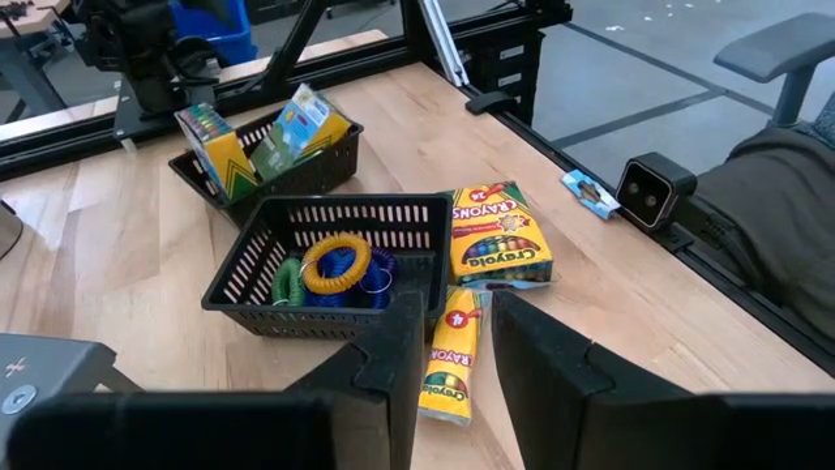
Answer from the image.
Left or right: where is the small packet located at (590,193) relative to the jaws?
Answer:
Right.
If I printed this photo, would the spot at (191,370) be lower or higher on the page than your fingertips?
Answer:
Lower.
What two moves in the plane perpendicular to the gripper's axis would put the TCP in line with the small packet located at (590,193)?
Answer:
14.3 cm to the right; 3.7 cm down.
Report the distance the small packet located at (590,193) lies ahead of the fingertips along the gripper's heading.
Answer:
~27.8 cm.
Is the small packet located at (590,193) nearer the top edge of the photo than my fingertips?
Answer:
Yes.
